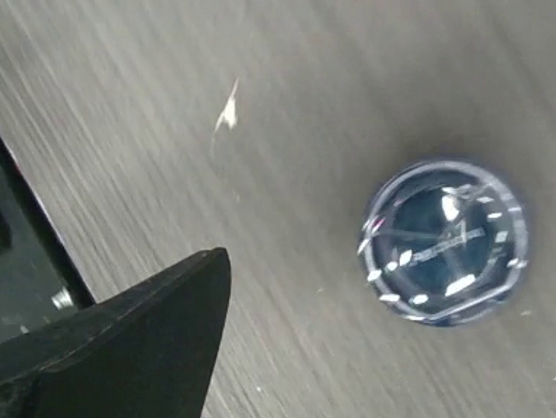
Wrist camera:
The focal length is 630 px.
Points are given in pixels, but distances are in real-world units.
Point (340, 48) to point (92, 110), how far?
11.9 centimetres
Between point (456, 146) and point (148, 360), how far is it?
20.3 centimetres
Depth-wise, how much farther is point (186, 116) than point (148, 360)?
19.2 centimetres
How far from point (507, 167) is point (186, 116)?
15.1 centimetres
